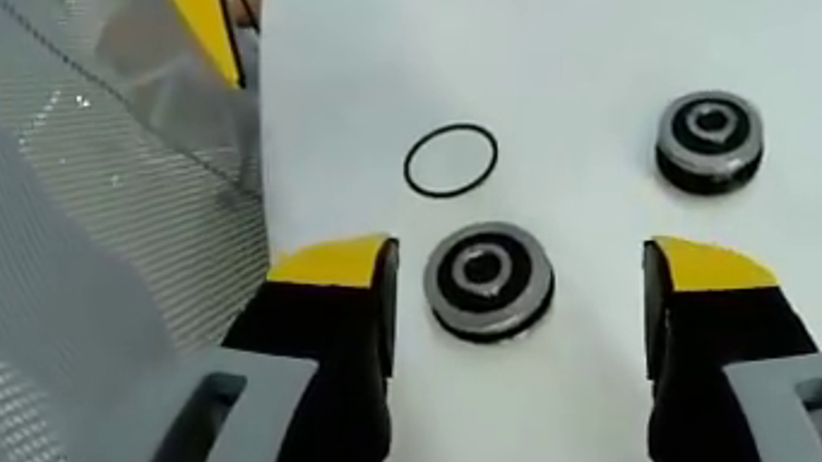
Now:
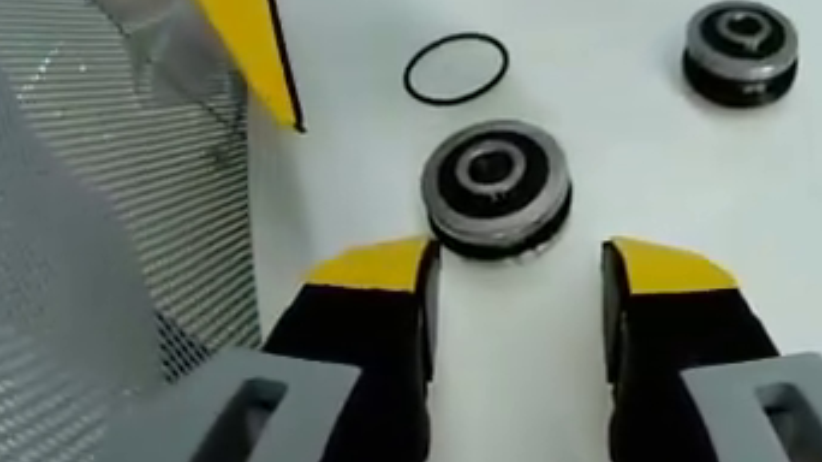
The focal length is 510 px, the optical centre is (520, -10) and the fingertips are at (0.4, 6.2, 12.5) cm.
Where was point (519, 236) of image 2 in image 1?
[511, 324]
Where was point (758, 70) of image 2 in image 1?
[725, 165]
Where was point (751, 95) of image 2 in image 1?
[720, 183]
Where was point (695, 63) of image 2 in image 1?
[666, 158]
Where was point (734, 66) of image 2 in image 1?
[702, 162]
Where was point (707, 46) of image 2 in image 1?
[677, 144]
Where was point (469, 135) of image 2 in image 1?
[463, 237]
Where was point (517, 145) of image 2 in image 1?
[504, 247]
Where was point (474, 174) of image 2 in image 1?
[468, 274]
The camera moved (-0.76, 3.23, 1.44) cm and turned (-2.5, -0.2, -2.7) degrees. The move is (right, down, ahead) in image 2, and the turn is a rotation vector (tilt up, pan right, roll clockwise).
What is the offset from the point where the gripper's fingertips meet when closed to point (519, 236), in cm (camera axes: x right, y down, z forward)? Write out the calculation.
Same point in image 1: (511, 324)
Lens distortion: too large to triangulate
Estimated depth ≈ 12.0 cm
Right of the camera ≈ 0.0 cm
Down from the camera ≈ 6.3 cm
Offset = (right, down, depth) - fingertips = (0.0, 6.3, 12.0) - (0.4, 6.2, 12.5) = (-0.4, 0.1, -0.5) cm
Between the fingers? yes
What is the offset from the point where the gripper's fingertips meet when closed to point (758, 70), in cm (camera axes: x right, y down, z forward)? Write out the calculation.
Same point in image 1: (725, 165)
Lens distortion: too large to triangulate
Estimated depth ≈ 15.2 cm
Right of the camera ≈ 7.7 cm
Down from the camera ≈ 2.6 cm
Offset = (right, down, depth) - fingertips = (7.7, 2.6, 15.2) - (0.4, 6.2, 12.5) = (7.3, -3.6, 2.7) cm
Between the fingers? no
